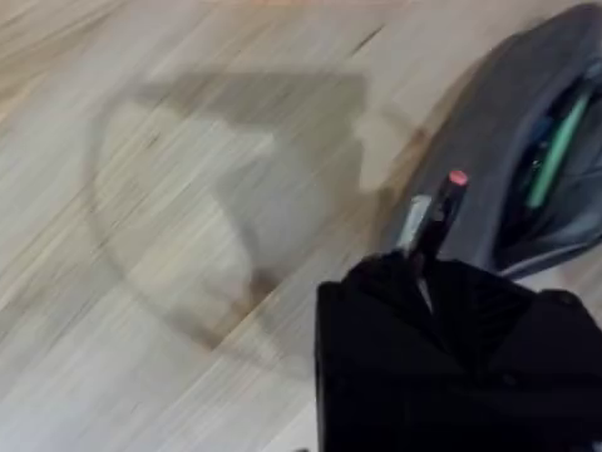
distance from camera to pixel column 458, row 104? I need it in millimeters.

357 millimeters

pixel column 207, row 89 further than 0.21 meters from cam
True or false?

True

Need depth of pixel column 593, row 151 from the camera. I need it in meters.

0.332 meters

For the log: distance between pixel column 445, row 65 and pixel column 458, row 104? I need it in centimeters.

3.2 centimeters

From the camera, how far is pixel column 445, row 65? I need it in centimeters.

35.6 centimeters

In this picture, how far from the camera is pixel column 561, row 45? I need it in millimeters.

289 millimeters

